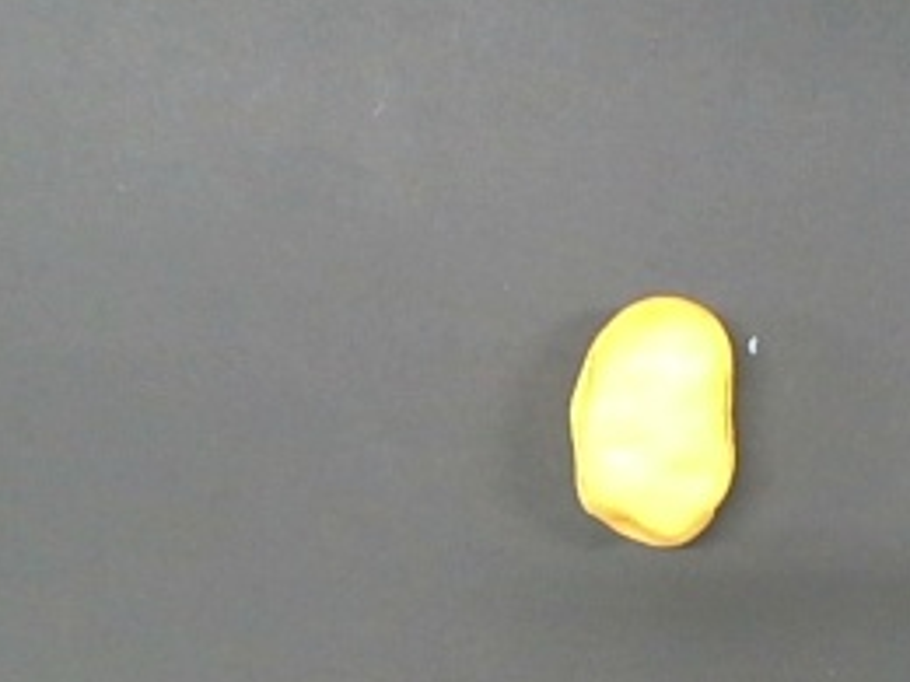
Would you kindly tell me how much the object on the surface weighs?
I'm afraid I can't tell its weight from a photo.

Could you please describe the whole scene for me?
A single yellow, rounded, oblong object that looks like a potato lies on a plain dark grey surface. It sits to the right of the centre, with a tiny pale speck just beside it. The rest of the surface is mostly empty.

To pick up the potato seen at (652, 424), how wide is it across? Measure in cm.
Approximately 6.4 centimetres.

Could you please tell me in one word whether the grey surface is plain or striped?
Plain

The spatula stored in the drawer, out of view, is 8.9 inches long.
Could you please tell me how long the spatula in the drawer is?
The spatula in the drawer is 8.9 inches long.

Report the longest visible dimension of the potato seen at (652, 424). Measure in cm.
Approximately 9.4 centimetres.

